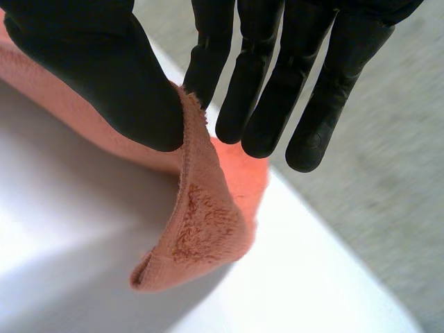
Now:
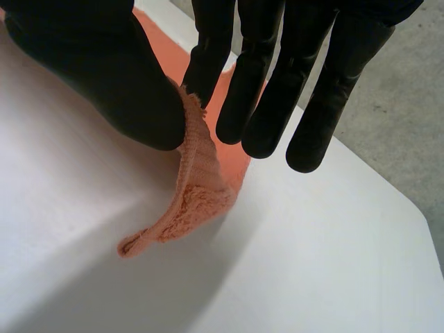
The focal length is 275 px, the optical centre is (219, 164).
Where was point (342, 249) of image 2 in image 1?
out of view
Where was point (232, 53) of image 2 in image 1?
hidden
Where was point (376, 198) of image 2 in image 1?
[369, 311]
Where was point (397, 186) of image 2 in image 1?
[389, 293]
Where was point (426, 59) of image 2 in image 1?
[421, 167]
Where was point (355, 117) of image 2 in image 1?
[348, 212]
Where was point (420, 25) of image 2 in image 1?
[415, 134]
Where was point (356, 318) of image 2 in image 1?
out of view
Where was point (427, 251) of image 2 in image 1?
out of view
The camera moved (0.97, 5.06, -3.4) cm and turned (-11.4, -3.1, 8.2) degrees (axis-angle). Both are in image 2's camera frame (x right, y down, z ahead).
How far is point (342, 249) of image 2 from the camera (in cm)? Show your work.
Same point in image 1: out of view, so can't triangulate
Depth ≈ 33.7 cm
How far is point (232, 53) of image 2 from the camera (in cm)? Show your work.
Same point in image 1: hidden, so can't triangulate
Depth ≈ 70.4 cm
